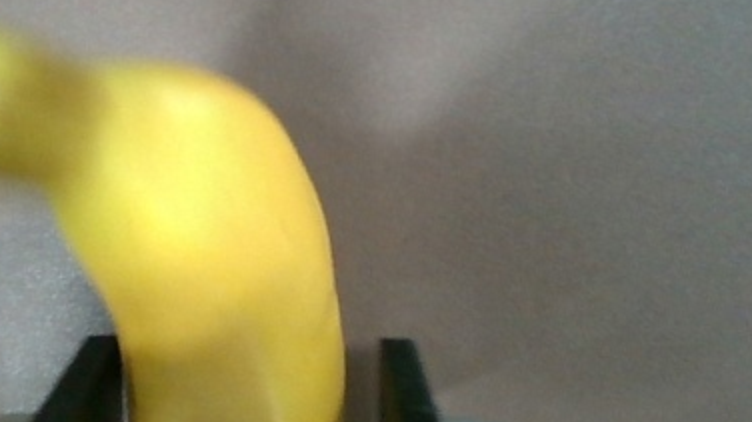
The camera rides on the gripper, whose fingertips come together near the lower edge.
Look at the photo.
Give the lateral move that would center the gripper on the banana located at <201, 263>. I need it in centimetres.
Left by 0.7 centimetres.

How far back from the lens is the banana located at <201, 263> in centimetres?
Approximately 13.8 centimetres.

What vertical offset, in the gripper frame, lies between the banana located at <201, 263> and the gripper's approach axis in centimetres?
Up by 3.7 centimetres.

